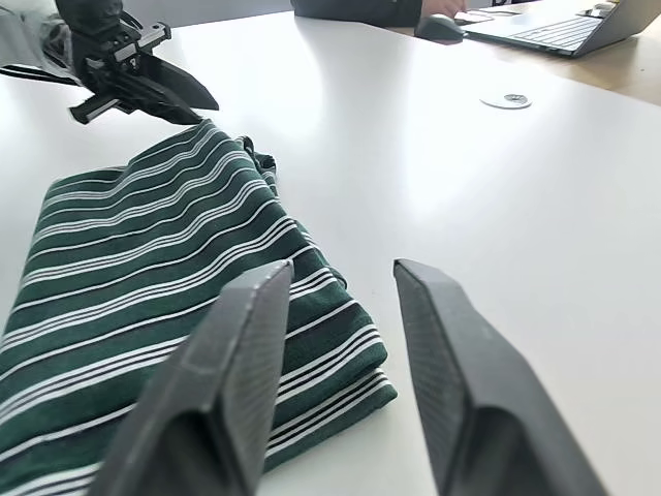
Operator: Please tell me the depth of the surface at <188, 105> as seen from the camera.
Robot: Roughly 321 millimetres.
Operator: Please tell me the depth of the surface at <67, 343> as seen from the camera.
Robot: Roughly 168 millimetres.
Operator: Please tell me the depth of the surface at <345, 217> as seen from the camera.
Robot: Roughly 252 millimetres.
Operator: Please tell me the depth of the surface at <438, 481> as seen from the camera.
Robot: Roughly 68 millimetres.
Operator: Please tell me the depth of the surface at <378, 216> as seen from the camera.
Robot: Roughly 251 millimetres.
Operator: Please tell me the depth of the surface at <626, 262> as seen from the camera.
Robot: Roughly 205 millimetres.
